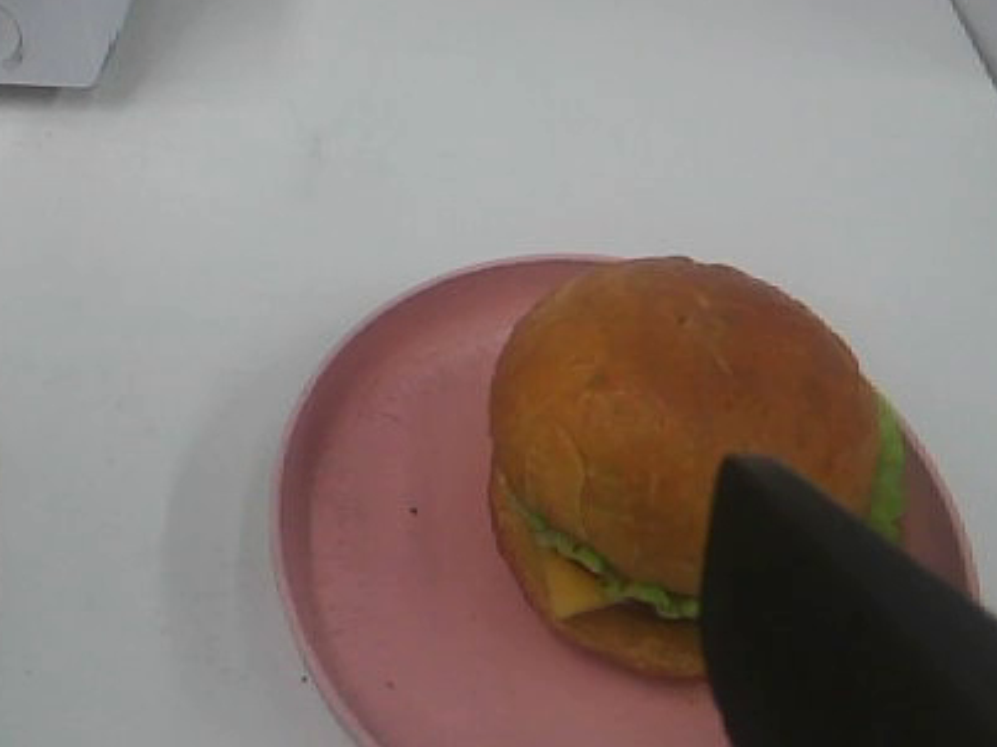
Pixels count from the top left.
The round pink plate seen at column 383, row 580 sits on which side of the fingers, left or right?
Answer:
Should be right.
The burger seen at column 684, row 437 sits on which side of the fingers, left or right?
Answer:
Should be right.
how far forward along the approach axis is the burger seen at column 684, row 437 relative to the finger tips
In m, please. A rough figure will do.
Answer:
Close to 0.16 metres.
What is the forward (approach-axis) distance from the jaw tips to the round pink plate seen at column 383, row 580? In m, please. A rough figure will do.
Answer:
Estimated 0.21 metres.
